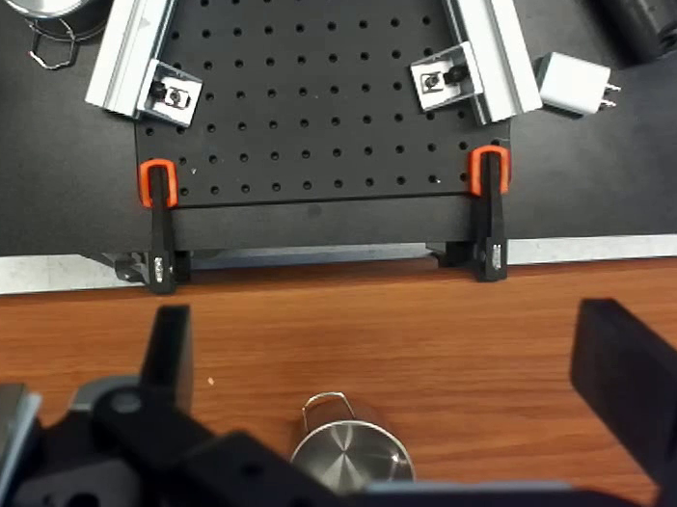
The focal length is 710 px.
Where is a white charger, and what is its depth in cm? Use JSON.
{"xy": [577, 82], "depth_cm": 56.3}
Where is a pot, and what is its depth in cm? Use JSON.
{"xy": [351, 452], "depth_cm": 57.0}
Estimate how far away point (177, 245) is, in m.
0.602
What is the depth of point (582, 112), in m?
0.569
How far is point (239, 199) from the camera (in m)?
0.589
